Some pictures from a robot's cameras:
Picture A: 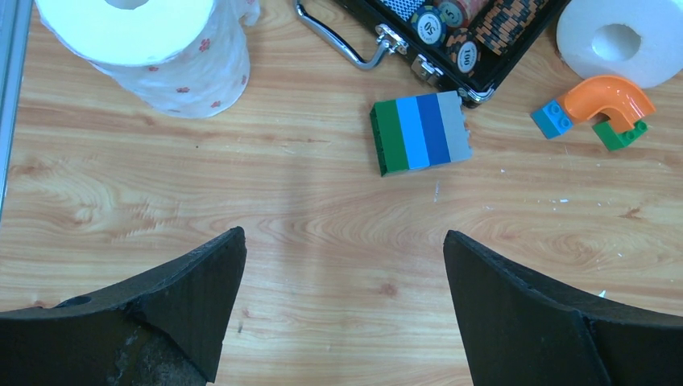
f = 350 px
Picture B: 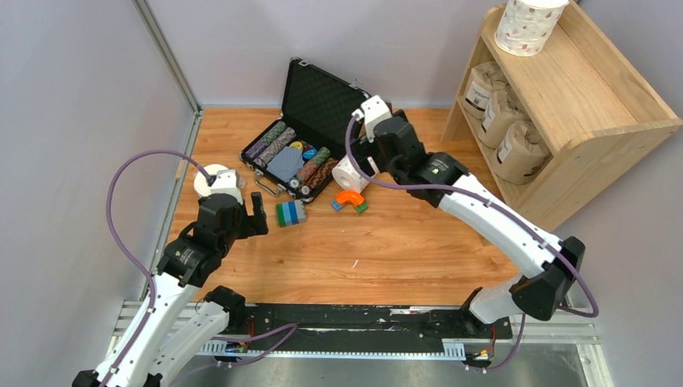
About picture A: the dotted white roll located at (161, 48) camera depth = 212 mm
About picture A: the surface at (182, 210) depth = 314 mm
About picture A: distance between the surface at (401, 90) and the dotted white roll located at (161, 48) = 211 mm
